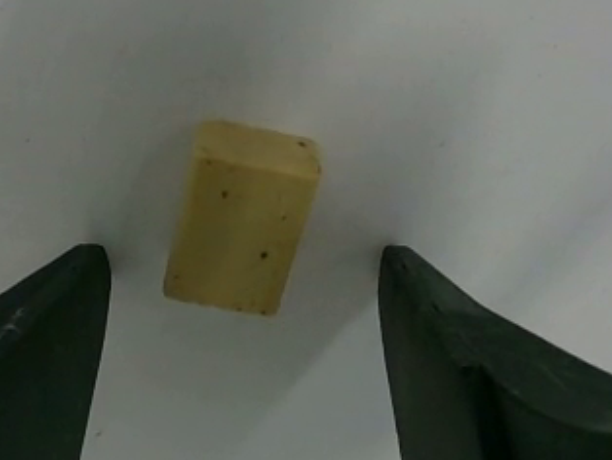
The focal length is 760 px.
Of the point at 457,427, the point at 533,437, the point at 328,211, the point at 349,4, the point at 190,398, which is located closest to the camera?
the point at 533,437

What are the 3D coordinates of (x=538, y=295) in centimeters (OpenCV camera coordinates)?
(4.7, 1.3, 15.7)

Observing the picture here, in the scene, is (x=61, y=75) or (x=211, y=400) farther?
(x=211, y=400)

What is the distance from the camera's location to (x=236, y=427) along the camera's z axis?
180 millimetres

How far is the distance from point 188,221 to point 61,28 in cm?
3.8

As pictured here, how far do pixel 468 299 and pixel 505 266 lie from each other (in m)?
0.042

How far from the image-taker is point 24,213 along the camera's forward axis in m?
0.143

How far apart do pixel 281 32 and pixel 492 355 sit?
62 millimetres

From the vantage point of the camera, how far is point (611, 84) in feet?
0.425

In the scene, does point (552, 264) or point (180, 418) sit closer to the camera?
point (552, 264)

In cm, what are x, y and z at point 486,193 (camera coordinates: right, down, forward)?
(3.3, -0.7, 14.2)

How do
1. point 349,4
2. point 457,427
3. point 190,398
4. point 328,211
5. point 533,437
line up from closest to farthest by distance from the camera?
point 533,437 < point 457,427 < point 349,4 < point 328,211 < point 190,398

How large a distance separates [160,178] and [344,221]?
0.035m

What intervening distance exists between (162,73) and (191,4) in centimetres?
1.3

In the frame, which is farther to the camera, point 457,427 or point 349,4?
point 349,4

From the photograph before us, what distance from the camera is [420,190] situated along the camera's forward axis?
142mm

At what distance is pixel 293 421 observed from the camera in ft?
0.587

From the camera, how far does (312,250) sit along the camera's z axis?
5.87 inches

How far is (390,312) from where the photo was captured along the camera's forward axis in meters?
0.136

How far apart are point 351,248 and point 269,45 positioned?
4.5cm

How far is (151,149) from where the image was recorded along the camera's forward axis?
0.135 m

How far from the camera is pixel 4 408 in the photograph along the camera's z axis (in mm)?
93

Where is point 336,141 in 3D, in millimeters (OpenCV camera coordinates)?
(5, -16, 135)
